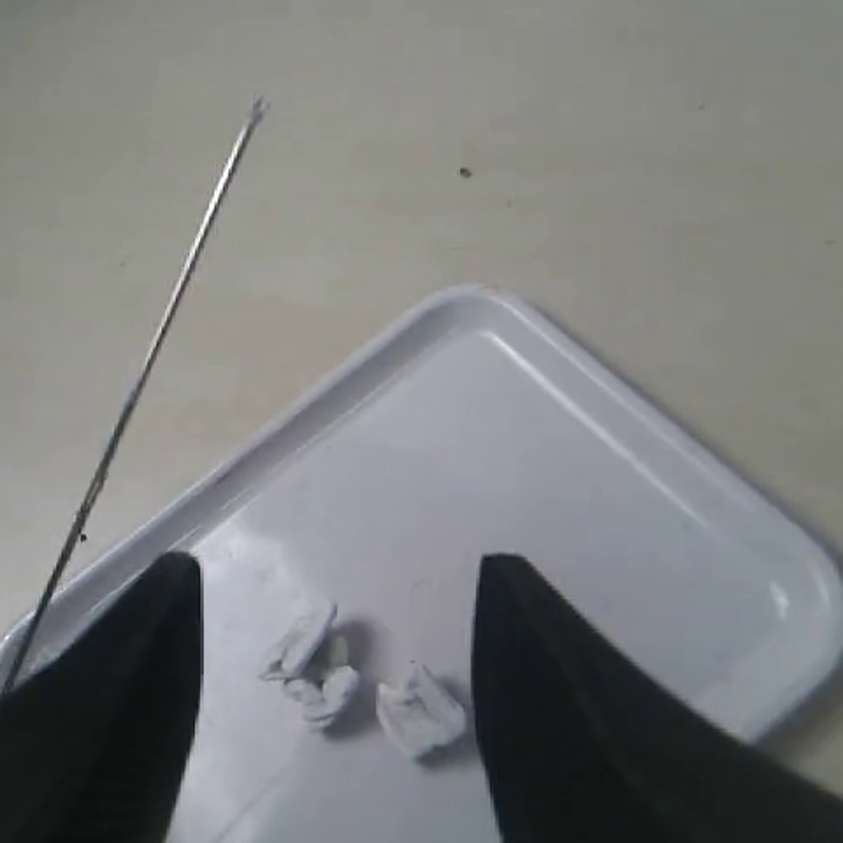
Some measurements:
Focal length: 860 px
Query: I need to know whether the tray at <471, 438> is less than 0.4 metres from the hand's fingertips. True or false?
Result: true
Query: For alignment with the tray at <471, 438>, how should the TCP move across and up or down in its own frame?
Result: 0.050 metres to the right / 0.060 metres down
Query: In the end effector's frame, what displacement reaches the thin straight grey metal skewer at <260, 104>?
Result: 0.041 metres to the left / 0.050 metres up / 0.401 metres forward
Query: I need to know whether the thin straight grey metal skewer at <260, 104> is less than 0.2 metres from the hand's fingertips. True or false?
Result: false
